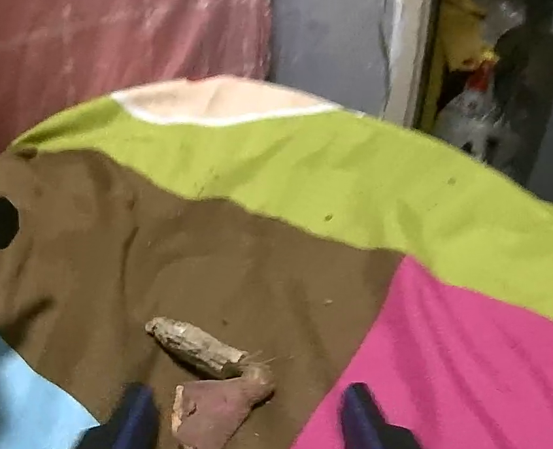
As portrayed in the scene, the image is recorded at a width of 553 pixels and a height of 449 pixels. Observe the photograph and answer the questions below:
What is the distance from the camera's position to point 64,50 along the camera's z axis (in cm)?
30.1

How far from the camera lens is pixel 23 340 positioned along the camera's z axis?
0.13m

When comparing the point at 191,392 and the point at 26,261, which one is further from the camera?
the point at 26,261

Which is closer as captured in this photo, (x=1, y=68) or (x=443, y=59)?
(x=1, y=68)

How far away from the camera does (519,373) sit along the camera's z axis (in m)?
0.13

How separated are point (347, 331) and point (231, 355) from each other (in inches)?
2.02

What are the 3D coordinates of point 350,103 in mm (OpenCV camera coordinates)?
(135, -222, 702)

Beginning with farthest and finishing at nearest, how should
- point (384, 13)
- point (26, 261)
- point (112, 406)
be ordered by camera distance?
point (384, 13)
point (26, 261)
point (112, 406)

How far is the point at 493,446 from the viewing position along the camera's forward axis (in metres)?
0.11

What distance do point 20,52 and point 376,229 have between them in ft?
1.01

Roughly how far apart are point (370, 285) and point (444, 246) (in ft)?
0.19

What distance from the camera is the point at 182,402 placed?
110 millimetres

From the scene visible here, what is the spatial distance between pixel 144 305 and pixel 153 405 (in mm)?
53

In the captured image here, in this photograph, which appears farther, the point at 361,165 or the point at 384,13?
the point at 384,13

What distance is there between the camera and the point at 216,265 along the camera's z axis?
181 millimetres

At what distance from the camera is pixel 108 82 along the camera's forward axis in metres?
0.36

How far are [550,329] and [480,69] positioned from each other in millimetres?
1496

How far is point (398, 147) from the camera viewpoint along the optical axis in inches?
12.07

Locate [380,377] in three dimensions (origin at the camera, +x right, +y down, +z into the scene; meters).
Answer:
(0.038, 0.053, 0.132)

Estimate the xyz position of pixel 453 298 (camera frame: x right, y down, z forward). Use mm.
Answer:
(81, 31, 169)

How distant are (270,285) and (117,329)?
6.7 centimetres

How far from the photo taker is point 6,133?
29.0 centimetres

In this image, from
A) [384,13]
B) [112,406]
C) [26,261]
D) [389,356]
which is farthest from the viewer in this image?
[384,13]
